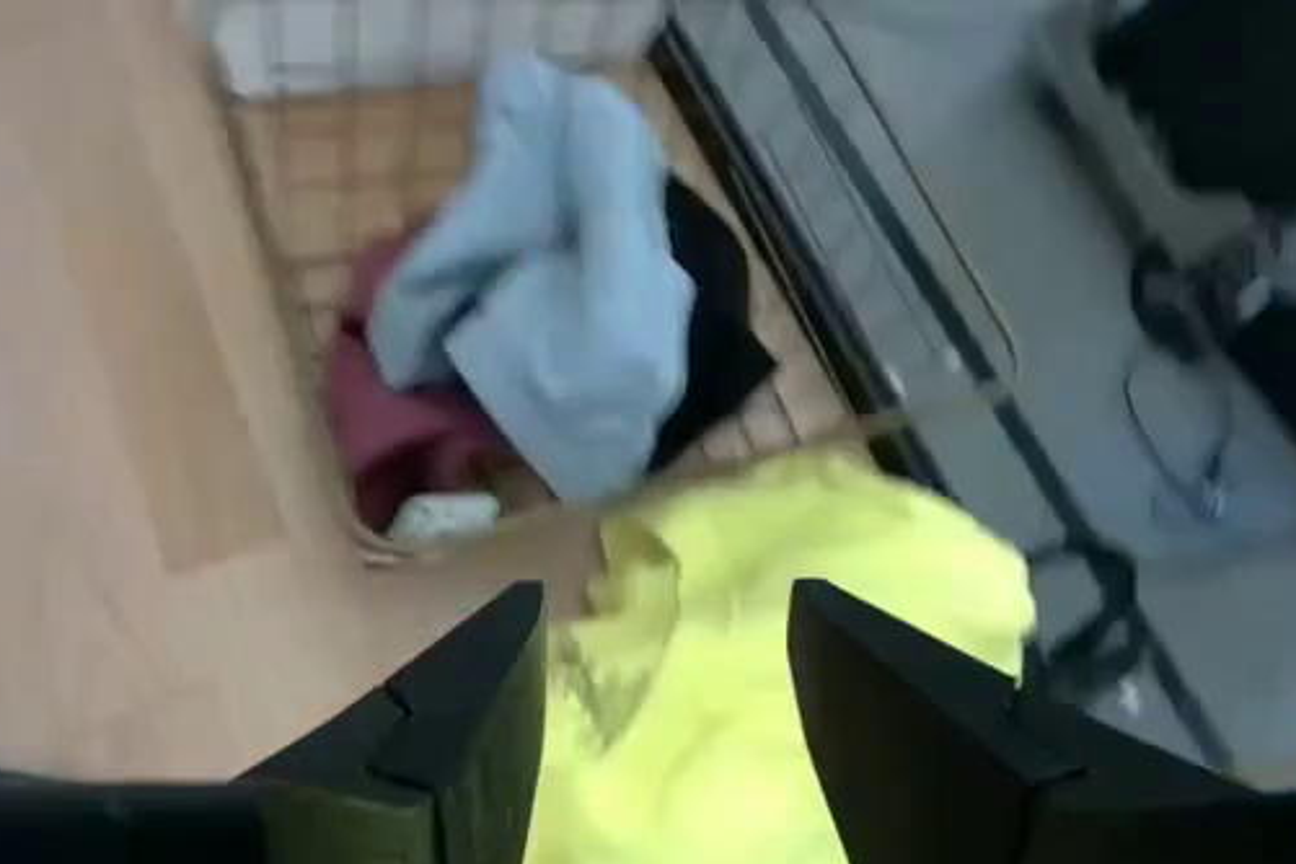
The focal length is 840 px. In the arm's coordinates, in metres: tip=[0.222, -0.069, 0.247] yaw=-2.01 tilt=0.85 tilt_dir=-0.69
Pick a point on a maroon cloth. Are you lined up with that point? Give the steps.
Maroon cloth: at (389, 415)
Going straight down, the gripper lands at: (435, 793)
Gap right in the image ≈ -0.036 m
Gap up in the image ≈ 0.129 m
Image right, in the arm's axes = (cos(yaw), sin(yaw)) = (cos(-2.01), sin(-2.01)) = (-0.425, -0.905)
Image up, in the arm's axes = (-sin(yaw), cos(yaw)) = (0.905, -0.425)
Move = gap right × image right + gap up × image up = -0.036 × (-0.425, -0.905) + 0.129 × (0.905, -0.425) = (0.132, -0.022) m
Target = tip + move = (0.222, -0.069) + (0.132, -0.022) = (0.354, -0.091) m
Length of the move = √(0.132² + (-0.022)²) = 0.134 m
Lined up (within 0.02 m)? 0.134 ≥ 0.02, so no
